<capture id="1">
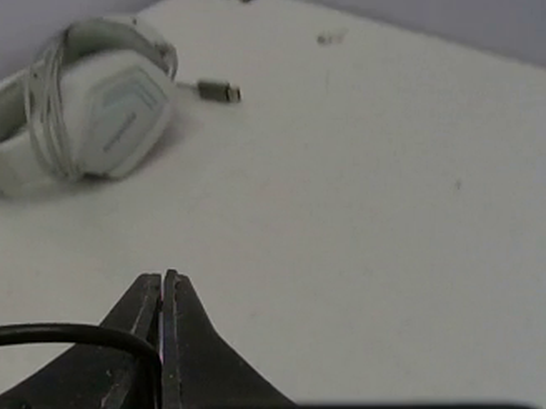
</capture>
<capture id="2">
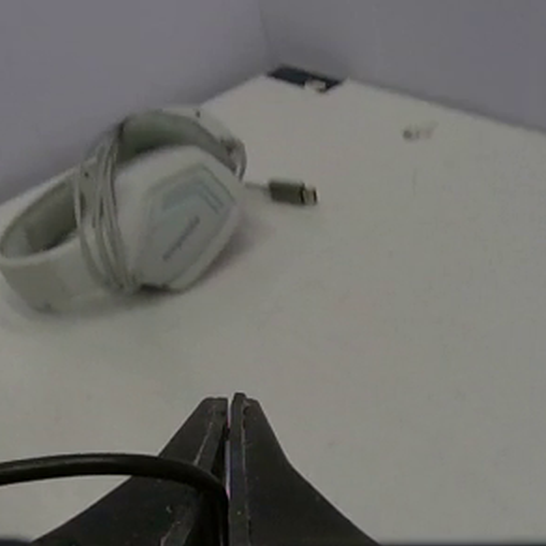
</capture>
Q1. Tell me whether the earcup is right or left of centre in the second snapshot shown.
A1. left

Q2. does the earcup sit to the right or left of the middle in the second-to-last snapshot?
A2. left

